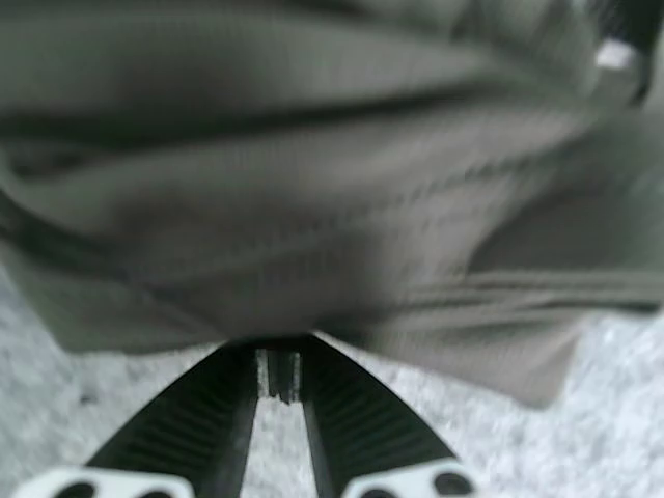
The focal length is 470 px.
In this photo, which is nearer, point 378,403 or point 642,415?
point 378,403

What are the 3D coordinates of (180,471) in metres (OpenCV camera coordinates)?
(-0.024, 0.038, 0.079)

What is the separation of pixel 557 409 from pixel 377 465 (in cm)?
7.4

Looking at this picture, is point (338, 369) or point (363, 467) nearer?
point (363, 467)

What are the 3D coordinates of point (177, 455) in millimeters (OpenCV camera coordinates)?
(-25, 37, 82)

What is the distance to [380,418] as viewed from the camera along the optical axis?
9.2cm

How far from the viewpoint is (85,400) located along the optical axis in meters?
0.132

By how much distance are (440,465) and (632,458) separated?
0.091 m

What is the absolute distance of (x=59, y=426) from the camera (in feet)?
0.438

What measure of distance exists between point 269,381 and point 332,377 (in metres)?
0.020

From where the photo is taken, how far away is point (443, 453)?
0.082 metres

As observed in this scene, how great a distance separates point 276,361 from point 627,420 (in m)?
0.098

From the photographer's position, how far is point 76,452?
13.4cm

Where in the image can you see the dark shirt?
(312, 208)

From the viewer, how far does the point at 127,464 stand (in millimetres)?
78

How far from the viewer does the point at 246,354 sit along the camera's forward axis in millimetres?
115

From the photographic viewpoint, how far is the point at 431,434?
0.283 ft
